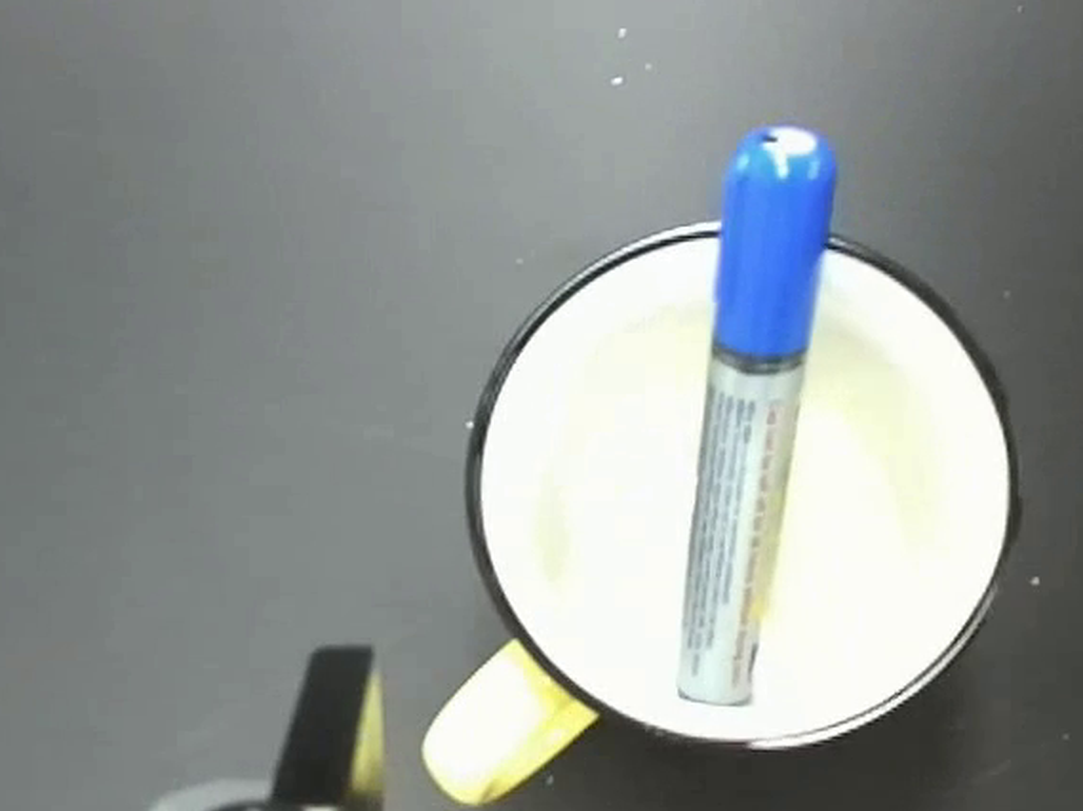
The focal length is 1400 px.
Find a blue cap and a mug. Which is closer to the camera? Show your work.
Blue cap: pixel (785, 172), depth ≈ 22.7 cm
Mug: pixel (590, 410), depth ≈ 25.2 cm
Compare the depths: 22.7 < 25.2
Closer: blue cap
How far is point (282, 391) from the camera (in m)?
0.350
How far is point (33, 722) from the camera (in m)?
0.346
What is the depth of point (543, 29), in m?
0.356
